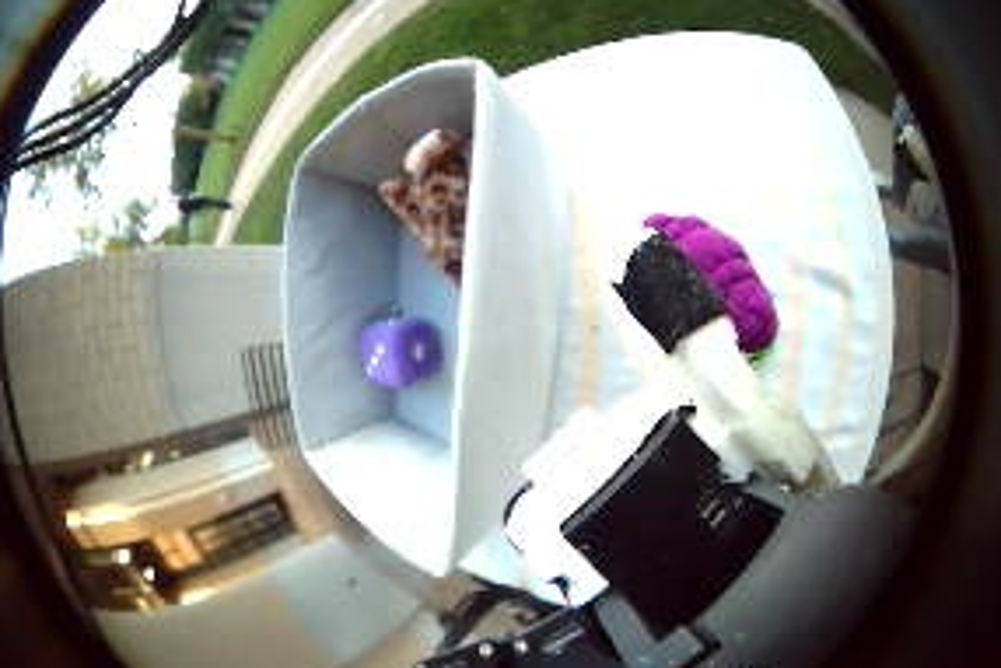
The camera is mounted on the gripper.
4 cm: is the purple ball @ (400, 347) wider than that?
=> Yes.
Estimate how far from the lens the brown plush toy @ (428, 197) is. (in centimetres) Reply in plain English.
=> The distance between the lens and the brown plush toy @ (428, 197) is 17.0 cm.
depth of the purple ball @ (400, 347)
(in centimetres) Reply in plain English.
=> Along the camera's viewing axis, the purple ball @ (400, 347) is 26.9 cm out.
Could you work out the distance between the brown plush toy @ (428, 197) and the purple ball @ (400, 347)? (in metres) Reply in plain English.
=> Going straight from the brown plush toy @ (428, 197) to the purple ball @ (400, 347) covers 0.156 m.
